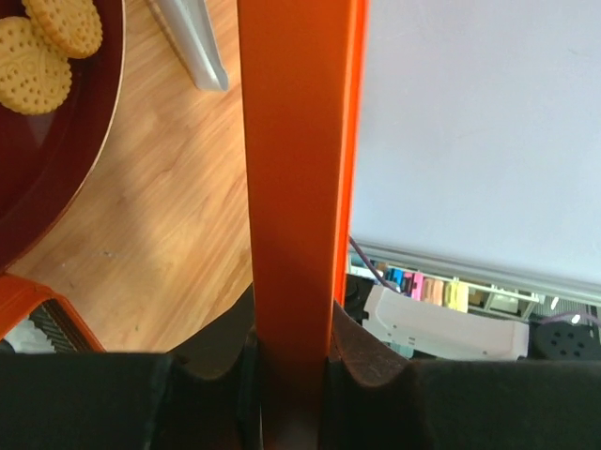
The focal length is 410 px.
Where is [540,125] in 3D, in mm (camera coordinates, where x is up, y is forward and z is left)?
(158, 644, -378)

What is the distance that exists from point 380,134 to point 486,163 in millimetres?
194

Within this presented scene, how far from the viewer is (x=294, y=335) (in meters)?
0.081

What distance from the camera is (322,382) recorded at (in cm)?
4.3

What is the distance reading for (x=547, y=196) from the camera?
724 millimetres

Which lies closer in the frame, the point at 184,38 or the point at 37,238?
the point at 37,238

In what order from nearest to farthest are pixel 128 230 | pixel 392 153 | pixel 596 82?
pixel 128 230 < pixel 596 82 < pixel 392 153

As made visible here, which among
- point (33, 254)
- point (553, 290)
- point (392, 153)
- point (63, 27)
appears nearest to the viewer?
point (63, 27)

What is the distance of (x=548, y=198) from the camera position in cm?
72.5

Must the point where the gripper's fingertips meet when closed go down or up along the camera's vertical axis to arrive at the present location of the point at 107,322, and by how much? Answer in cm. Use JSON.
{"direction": "down", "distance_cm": 5.7}

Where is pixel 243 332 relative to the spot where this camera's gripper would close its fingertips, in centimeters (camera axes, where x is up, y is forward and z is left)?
(-0.3, -6.2, 0.8)

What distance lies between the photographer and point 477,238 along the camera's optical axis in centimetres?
84.6

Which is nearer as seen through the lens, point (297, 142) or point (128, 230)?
point (297, 142)

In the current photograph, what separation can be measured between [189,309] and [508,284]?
0.712m

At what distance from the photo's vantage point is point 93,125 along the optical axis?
0.248 m

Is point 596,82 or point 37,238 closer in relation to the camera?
point 37,238

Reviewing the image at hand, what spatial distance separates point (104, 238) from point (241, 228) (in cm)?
21.4

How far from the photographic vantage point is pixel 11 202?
0.224 m

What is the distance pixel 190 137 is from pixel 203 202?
70 millimetres

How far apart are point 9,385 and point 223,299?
465 millimetres

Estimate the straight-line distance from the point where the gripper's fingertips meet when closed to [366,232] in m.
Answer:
0.816

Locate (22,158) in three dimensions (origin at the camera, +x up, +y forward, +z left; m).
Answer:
(0.038, 0.226, 0.159)

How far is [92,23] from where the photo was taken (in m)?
0.233

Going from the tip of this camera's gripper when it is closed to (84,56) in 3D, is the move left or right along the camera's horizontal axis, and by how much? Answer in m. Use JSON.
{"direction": "left", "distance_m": 0.121}

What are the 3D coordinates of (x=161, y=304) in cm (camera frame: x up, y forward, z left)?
(-7.4, 37.3, 13.0)

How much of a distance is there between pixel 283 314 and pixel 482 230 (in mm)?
835

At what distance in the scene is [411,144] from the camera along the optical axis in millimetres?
752
